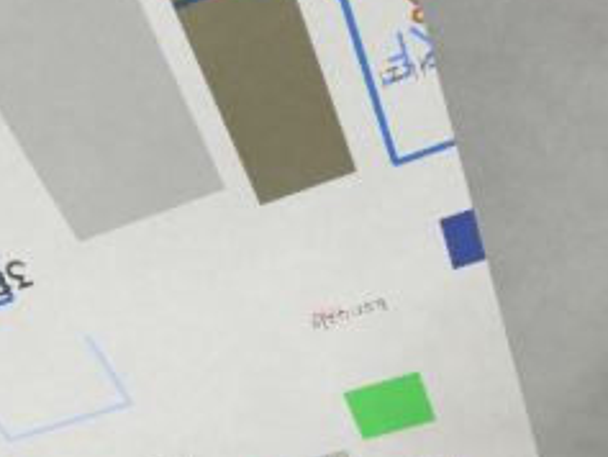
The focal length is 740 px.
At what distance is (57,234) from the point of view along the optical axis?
0.474ft

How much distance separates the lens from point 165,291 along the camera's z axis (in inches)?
5.94

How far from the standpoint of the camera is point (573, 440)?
0.17 metres

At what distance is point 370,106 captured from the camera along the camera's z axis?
0.14 meters

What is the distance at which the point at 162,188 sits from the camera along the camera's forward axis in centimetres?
14.1
